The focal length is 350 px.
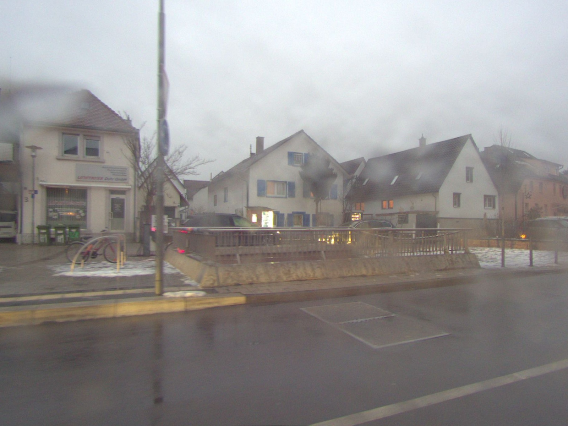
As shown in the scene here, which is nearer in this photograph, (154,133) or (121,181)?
(154,133)

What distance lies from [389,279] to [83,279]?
6.62m

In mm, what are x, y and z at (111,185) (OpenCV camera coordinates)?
(-9977, -1526, 20026)

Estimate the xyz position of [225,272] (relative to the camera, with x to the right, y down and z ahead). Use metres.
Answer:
(-1.12, 1.09, 6.63)

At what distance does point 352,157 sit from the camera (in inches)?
1851

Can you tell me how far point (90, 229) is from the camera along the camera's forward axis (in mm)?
19738

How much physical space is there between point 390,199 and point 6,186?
109 ft

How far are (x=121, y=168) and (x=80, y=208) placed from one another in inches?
123

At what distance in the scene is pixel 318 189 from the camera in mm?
24668

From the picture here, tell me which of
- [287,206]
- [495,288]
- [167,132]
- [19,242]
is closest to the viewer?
[167,132]

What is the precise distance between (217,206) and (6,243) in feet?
55.4

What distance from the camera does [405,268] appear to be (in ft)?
28.2

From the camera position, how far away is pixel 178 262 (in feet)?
29.0

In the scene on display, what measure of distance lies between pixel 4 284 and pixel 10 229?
635 inches

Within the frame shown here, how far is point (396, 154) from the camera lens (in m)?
40.9

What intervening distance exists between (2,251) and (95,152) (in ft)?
23.4

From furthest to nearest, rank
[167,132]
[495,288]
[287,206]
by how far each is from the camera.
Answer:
[287,206], [495,288], [167,132]

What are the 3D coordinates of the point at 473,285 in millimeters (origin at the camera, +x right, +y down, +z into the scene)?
(4099, 1509, 7636)

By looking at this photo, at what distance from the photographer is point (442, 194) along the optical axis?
3218cm

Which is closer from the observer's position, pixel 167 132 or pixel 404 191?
pixel 167 132

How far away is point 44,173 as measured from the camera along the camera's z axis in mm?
18867

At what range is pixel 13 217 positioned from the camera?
19.3 m

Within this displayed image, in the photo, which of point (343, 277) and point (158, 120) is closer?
point (158, 120)
